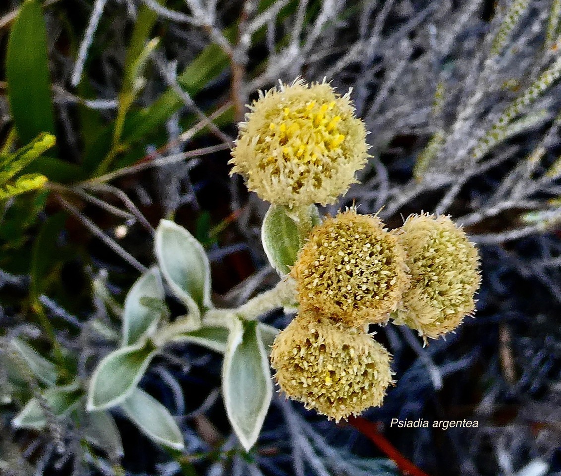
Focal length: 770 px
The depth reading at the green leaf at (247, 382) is eight centimetres.
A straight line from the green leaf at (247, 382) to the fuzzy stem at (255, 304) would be one centimetre long.
